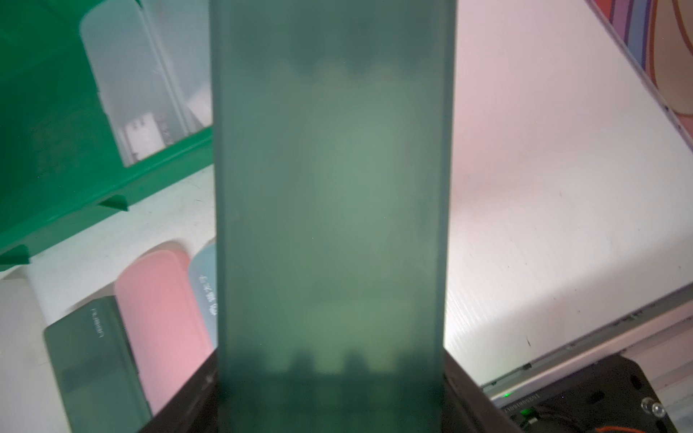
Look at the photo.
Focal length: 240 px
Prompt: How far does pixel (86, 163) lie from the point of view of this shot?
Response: 28.2 centimetres

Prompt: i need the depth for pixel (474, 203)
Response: 24.8 centimetres

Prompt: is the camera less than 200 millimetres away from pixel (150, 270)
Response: no

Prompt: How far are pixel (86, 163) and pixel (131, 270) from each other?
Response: 14.0 centimetres

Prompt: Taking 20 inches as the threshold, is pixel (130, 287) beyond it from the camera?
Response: no

